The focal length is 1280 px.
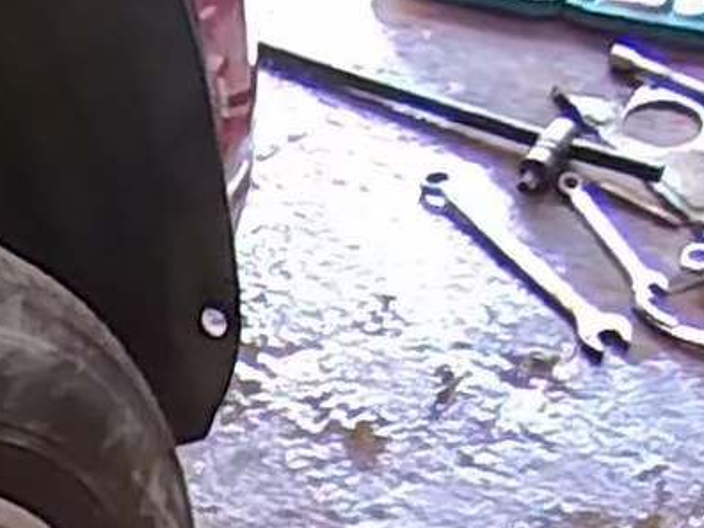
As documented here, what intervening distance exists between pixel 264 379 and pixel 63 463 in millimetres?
629

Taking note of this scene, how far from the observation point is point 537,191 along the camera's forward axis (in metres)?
1.180

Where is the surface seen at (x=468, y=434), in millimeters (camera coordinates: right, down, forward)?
(91, 134, 996)

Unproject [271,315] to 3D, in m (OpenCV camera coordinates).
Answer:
(-0.069, 0.044, 1.097)

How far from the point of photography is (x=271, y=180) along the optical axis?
4.001ft

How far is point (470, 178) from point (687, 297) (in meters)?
0.237

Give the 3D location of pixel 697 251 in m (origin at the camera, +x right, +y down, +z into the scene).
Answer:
(0.297, -0.011, 1.096)

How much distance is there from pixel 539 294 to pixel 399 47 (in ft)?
1.236

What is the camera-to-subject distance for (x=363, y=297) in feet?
3.627

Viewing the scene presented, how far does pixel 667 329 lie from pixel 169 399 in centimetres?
63.9

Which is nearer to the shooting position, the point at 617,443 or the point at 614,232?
the point at 617,443

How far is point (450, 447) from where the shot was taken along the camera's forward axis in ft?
3.241

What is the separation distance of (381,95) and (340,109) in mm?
55

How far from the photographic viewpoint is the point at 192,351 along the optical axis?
0.493 meters

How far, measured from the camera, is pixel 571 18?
4.425 feet

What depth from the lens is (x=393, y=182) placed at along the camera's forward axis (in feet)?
3.983

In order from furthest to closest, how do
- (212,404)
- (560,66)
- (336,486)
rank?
(560,66) > (336,486) > (212,404)

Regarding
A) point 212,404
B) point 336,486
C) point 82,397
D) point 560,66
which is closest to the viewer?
point 82,397

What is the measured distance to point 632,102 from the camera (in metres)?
1.259

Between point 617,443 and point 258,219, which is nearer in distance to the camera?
point 617,443

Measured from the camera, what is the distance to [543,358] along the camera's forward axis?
3.441 feet

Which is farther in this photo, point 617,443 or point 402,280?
point 402,280

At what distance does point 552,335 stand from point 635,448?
0.132m
